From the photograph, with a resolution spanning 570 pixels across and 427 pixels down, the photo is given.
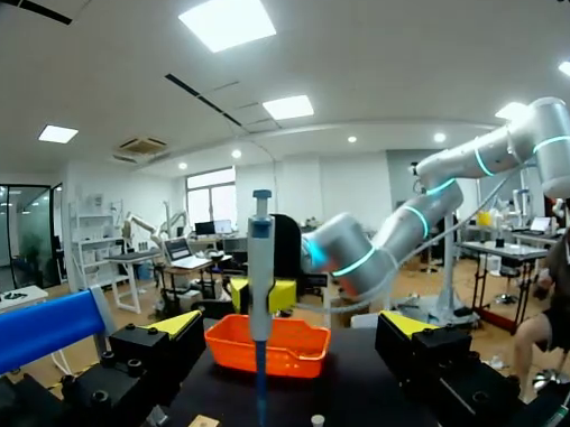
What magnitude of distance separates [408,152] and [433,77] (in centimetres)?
303.8

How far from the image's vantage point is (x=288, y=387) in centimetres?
40.7

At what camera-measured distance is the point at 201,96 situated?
249.5 centimetres

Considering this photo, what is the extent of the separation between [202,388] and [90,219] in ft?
15.656

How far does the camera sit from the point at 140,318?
235.6 centimetres

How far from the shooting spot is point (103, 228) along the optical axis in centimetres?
376.7

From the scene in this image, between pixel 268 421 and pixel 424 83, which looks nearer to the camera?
pixel 268 421

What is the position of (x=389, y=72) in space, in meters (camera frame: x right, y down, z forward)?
(1.151, -1.600, 2.133)

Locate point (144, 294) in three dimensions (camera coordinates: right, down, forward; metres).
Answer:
(-2.376, 1.318, 3.331)

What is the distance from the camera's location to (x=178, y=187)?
613.6cm

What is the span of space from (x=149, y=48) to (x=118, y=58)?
32.3 cm

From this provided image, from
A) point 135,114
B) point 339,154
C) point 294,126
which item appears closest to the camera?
point 135,114

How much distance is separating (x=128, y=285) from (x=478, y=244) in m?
5.571

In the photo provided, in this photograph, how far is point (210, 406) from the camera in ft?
1.104

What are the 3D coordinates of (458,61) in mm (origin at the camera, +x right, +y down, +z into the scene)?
(1787, -1646, 1603)

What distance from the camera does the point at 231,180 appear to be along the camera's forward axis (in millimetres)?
5861

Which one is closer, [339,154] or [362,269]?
[362,269]

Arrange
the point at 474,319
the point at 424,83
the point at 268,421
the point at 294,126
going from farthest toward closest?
the point at 294,126 → the point at 424,83 → the point at 474,319 → the point at 268,421

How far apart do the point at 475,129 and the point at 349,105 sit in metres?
2.590

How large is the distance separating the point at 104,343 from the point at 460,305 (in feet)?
8.893

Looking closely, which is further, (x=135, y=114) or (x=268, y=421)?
(x=135, y=114)

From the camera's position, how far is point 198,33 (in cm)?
136.6

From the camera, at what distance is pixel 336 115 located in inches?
136.29
